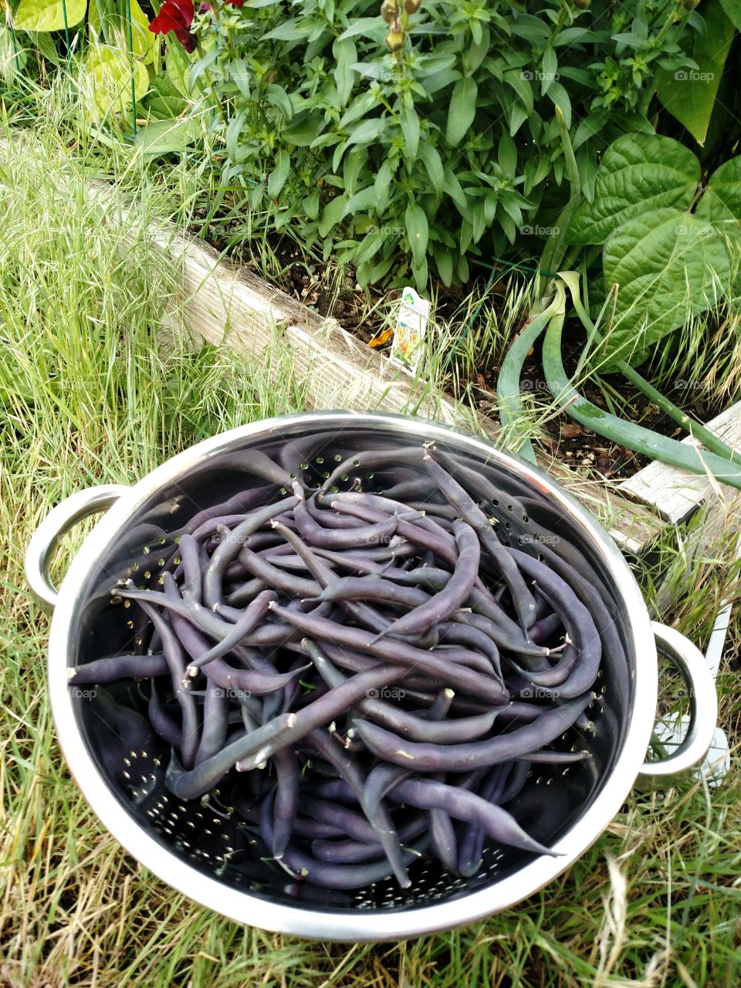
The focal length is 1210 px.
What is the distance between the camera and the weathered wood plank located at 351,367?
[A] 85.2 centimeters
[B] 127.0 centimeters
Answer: A
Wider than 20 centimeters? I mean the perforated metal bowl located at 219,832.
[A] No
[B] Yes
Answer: B
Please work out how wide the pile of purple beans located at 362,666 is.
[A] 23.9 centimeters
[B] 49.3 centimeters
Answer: A
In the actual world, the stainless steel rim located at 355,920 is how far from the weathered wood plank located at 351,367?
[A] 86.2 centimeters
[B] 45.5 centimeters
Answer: B
